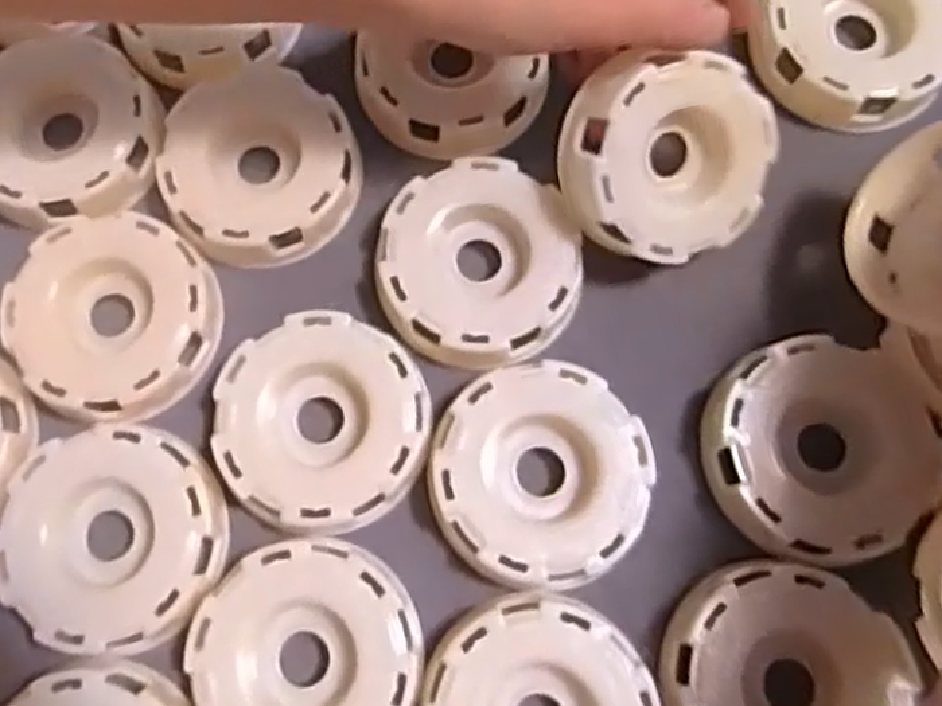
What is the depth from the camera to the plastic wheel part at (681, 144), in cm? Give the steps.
Edges: (556, 151), (779, 151)
True size parallel to the image plane ≈ 7.0 cm
Size in the image = 779 − 556 = 223 px
Focal length ≈ 1000 px
Depth = focal length × true size / size in the image = 1000 × 7.0 / 223 = 31.4 cm
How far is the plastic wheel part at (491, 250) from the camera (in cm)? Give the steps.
Edges: (482, 156), (482, 369)
True size parallel to the image plane ≈ 7.0 cm
Size in the image = 369 − 156 = 213 px
Depth = focal length × true size / size in the image = 1000 × 7.0 / 213 = 32.9 cm
